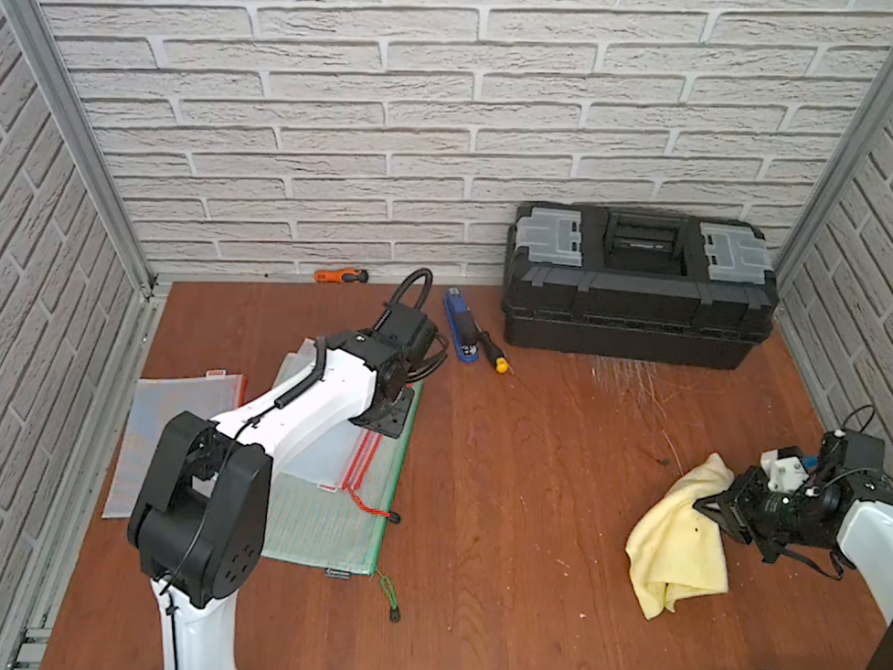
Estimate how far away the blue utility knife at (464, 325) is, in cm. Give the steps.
True span ≈ 14.4 cm
Endpoints: (452, 286), (475, 364)
Span in the image = √((475 − 452)² + (364 − 286)²) = 81 px
Focal length ≈ 660 px
Distance = focal length × true span / span in the image = 660 × 14.4 / 81 = 117.3 cm
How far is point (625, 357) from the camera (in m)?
1.119
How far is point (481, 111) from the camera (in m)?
1.010
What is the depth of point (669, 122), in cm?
102.4
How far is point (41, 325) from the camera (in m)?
0.945
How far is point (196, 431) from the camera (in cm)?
51.9
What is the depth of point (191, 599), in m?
0.525
